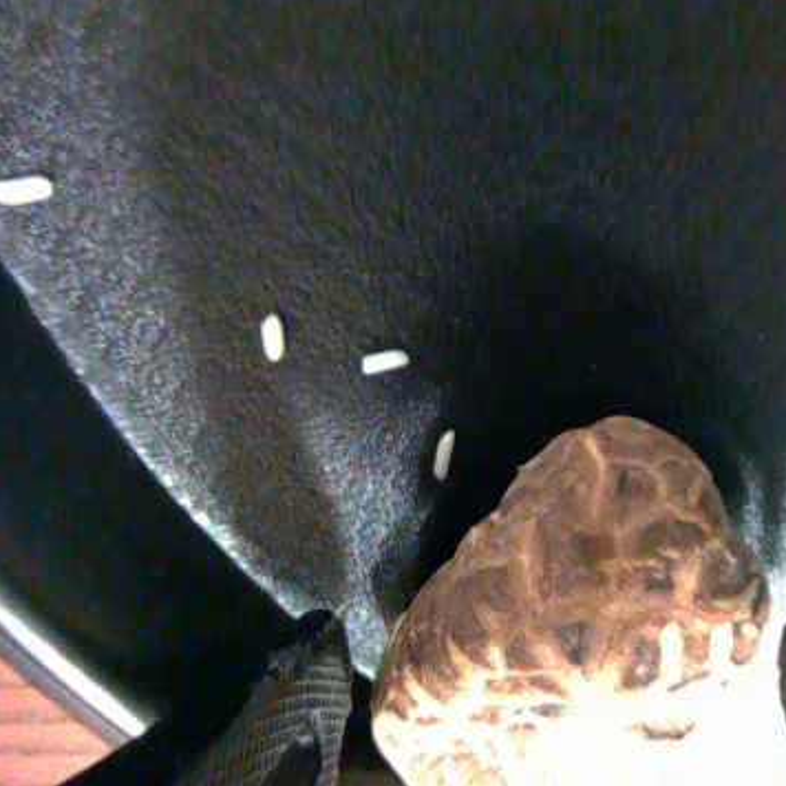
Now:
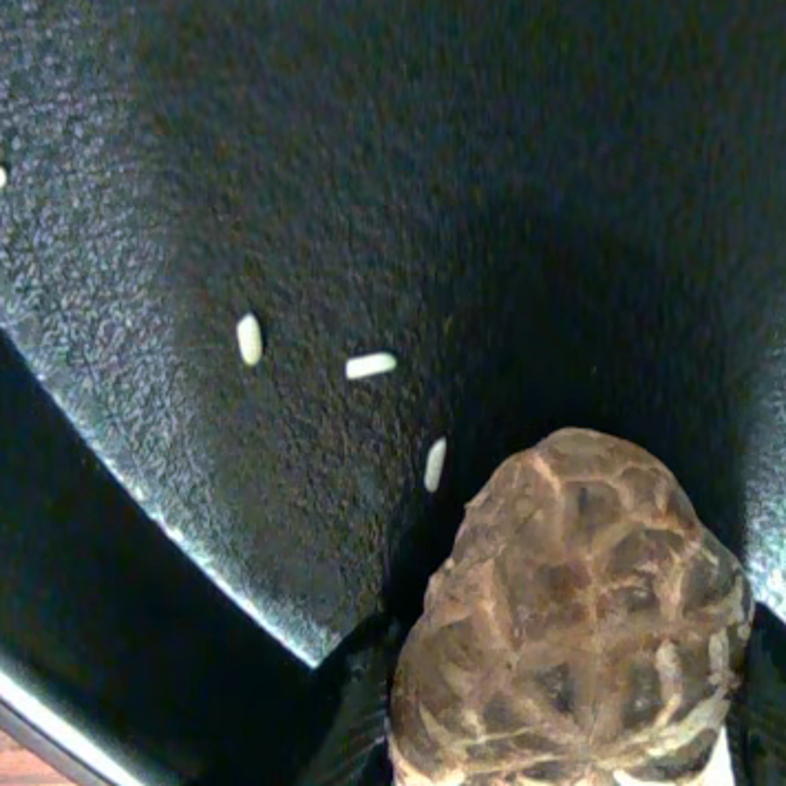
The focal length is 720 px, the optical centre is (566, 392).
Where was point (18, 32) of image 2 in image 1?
[67, 57]
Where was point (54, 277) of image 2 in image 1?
[94, 279]
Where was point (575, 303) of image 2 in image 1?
[574, 305]
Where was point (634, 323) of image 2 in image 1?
[630, 323]
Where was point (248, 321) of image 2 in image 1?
[271, 320]
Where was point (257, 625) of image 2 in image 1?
[275, 603]
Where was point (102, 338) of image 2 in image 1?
[137, 336]
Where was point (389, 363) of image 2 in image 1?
[402, 359]
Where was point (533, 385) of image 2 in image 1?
[535, 381]
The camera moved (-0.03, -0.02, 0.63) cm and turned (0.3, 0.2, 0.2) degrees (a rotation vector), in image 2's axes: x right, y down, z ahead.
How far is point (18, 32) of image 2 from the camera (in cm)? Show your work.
Same point in image 1: (67, 57)
Lens distortion: too large to triangulate
Estimated depth ≈ 6.7 cm
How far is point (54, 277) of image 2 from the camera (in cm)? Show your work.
Same point in image 1: (94, 279)
Lens distortion: too large to triangulate
Estimated depth ≈ 7.6 cm
